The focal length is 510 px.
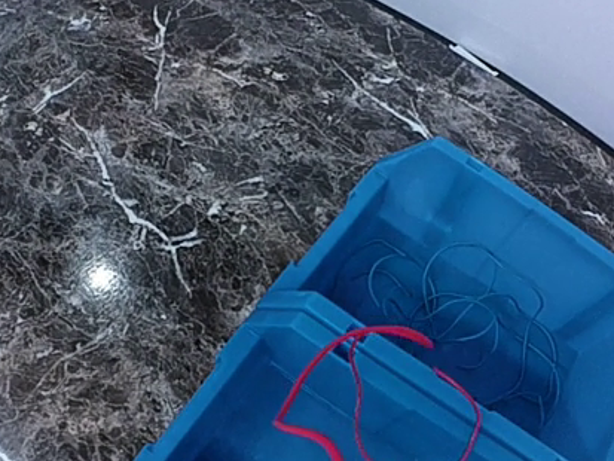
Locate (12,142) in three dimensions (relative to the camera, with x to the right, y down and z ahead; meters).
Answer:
(-0.295, -0.092, 0.450)

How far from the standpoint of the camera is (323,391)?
335mm

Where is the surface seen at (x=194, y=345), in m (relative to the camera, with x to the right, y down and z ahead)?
(-0.085, 0.085, 0.367)

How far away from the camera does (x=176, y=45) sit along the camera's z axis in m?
0.518

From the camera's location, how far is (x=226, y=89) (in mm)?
488

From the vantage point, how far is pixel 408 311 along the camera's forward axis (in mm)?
386

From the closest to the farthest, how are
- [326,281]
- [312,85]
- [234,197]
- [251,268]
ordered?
[326,281] → [251,268] → [234,197] → [312,85]

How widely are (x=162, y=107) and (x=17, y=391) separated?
0.288 metres

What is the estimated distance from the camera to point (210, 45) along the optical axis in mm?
519

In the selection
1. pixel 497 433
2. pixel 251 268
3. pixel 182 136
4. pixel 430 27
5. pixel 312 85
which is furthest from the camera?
pixel 430 27

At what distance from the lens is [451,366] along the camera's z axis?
1.202 ft

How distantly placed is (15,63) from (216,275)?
36.8 cm

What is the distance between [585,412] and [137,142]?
1.415ft

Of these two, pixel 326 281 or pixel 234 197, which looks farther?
pixel 234 197

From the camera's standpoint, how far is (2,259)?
0.391 meters

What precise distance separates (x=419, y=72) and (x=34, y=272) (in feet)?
1.381

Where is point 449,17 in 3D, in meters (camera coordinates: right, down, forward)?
(0.163, -0.254, 0.550)

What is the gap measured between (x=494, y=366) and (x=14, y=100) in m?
0.533

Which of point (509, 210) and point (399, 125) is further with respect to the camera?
point (399, 125)

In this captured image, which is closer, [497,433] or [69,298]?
[497,433]

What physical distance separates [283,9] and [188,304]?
360 mm

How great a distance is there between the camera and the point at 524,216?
317 mm

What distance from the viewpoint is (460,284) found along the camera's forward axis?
0.395 meters
